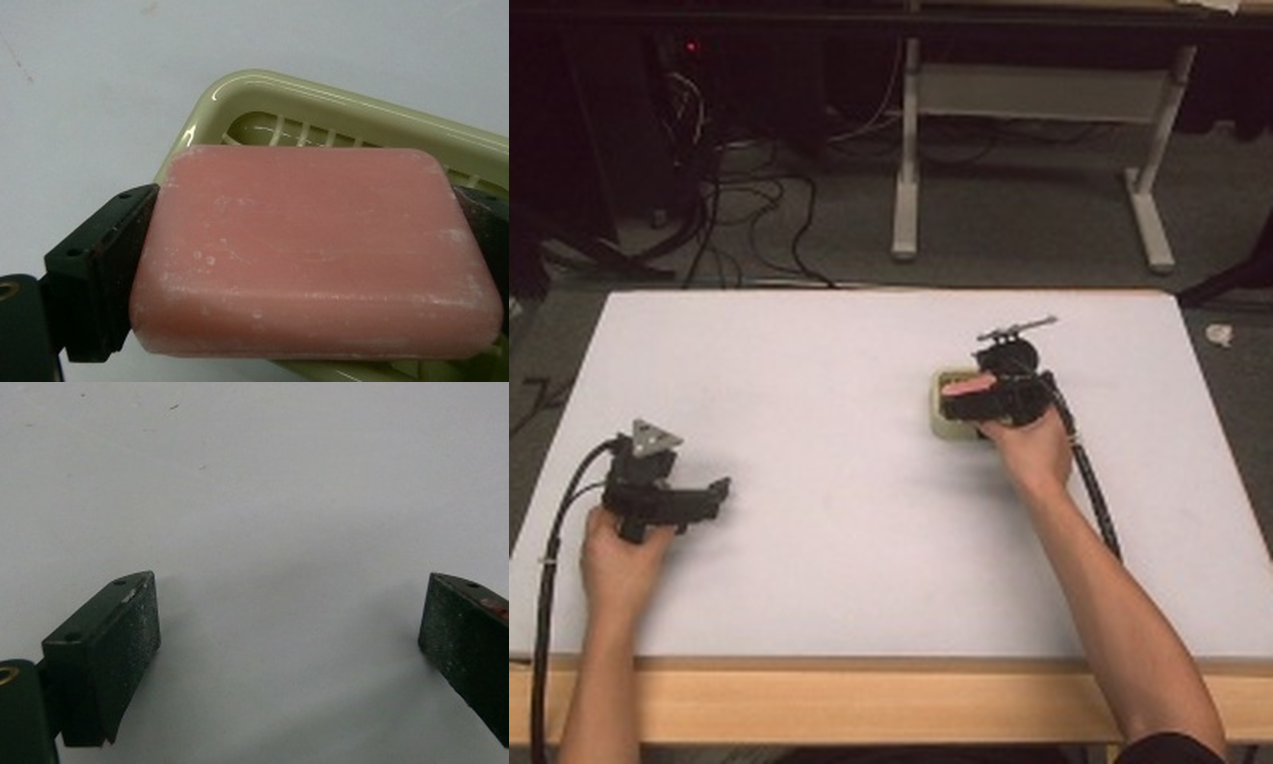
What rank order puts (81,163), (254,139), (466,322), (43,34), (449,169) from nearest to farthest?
1. (466,322)
2. (449,169)
3. (254,139)
4. (81,163)
5. (43,34)

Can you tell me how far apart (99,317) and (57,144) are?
0.123 m

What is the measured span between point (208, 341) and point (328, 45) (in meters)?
0.144

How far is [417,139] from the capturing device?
0.360ft

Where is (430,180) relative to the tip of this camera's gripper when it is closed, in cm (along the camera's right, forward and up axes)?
(2.8, -3.0, 0.9)

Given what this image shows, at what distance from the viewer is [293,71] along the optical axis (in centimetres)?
16.0

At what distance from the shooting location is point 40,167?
0.526ft

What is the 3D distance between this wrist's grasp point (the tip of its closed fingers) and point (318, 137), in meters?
0.033

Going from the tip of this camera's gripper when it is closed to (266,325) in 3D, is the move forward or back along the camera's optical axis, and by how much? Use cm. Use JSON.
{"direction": "back", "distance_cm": 4.8}

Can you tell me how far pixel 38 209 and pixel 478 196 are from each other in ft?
0.537

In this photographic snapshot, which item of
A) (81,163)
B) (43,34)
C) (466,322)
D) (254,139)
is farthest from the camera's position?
(43,34)

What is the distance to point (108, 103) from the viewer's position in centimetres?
16.8

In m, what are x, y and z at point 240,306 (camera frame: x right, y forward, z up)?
(-0.002, 0.065, -0.021)

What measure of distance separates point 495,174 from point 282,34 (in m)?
0.114

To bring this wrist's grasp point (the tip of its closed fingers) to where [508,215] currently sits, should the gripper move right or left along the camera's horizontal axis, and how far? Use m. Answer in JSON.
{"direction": "right", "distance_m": 0.040}

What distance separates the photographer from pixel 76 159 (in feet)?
0.522

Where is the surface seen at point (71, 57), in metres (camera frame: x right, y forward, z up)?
(-0.094, 0.182, 0.069)

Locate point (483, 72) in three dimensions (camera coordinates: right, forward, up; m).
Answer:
(0.100, 0.146, 0.052)

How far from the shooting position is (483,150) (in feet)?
0.335

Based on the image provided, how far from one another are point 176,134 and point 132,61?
51 mm

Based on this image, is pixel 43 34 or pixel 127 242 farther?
pixel 43 34

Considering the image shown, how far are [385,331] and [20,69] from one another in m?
0.209

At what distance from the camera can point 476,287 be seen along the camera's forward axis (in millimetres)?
64

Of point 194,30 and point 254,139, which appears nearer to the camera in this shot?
point 254,139

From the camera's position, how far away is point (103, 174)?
15.4 centimetres

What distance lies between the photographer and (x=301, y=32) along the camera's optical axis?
167 millimetres

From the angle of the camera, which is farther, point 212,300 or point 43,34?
point 43,34
